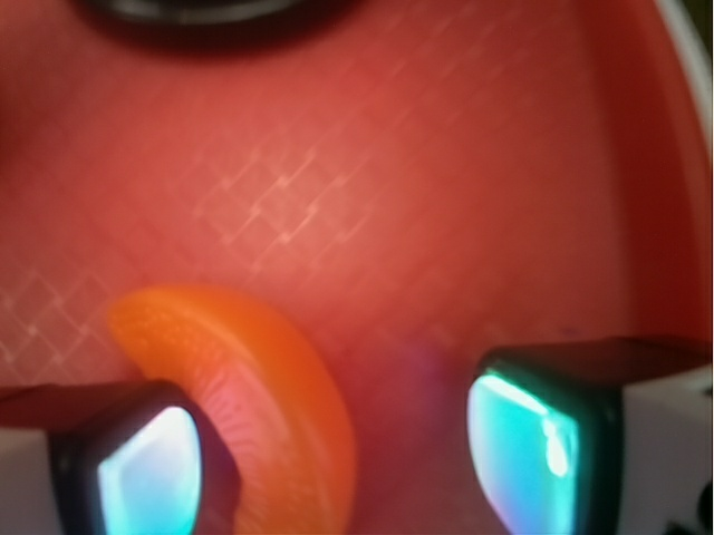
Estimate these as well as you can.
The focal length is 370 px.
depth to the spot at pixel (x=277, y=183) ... 8.1 centimetres
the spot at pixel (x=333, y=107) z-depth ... 8.4 centimetres
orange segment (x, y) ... (x=251, y=380)
